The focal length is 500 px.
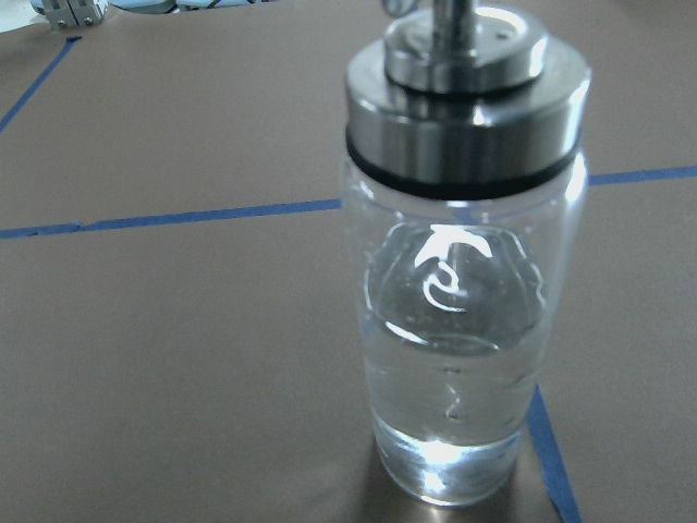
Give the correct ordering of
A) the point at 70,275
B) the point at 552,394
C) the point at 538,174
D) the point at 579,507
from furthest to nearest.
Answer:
the point at 70,275 → the point at 552,394 → the point at 579,507 → the point at 538,174

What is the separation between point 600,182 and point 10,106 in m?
0.530

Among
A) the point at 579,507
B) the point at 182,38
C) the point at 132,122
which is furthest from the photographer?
the point at 182,38

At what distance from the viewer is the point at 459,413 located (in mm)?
157

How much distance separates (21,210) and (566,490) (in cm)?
38.8

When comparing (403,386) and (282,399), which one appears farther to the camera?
(282,399)

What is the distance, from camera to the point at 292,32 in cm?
55.2

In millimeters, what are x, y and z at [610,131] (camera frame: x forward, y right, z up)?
(371, 192, 95)

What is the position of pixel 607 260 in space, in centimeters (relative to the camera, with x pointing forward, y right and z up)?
(28.4, 14.5, -0.1)

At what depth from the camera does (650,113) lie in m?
0.382

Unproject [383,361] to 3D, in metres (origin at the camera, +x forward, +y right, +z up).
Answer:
(0.153, 0.010, -0.031)

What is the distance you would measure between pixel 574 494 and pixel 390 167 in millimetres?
168

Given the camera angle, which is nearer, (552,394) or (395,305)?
(395,305)

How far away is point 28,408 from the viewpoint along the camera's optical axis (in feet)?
0.819

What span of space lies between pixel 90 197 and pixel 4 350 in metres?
0.134

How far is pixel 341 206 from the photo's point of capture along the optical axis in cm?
33.8

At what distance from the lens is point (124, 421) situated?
24.0cm

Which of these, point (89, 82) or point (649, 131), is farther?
point (89, 82)

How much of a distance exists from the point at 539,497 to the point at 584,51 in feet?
1.352

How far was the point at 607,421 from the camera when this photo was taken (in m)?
0.219

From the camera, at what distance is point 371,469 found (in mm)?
214

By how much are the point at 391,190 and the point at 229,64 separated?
0.458 m

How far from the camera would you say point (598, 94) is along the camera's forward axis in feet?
1.340
